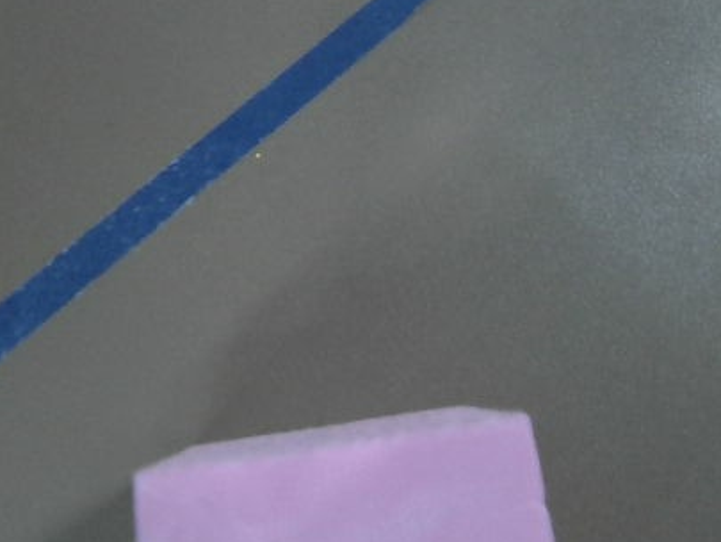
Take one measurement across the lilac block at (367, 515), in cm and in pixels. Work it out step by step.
True size ≈ 6.1 cm
Opposite edges: (136, 515), (547, 515)
Apparent size = 547 − 136 = 411 px
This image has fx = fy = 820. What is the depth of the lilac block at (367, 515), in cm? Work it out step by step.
Distance from the camera = focal length × true size ÷ apparent size = 820 × 6.1 ÷ 411 = 12.2 cm
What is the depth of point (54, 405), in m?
0.181
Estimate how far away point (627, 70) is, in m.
0.205
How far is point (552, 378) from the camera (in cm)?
18.8
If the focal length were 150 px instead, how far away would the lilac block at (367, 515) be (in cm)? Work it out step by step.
Distance from the camera = focal length × true size ÷ apparent size = 150 × 6.1 ÷ 411 = 2.2 cm
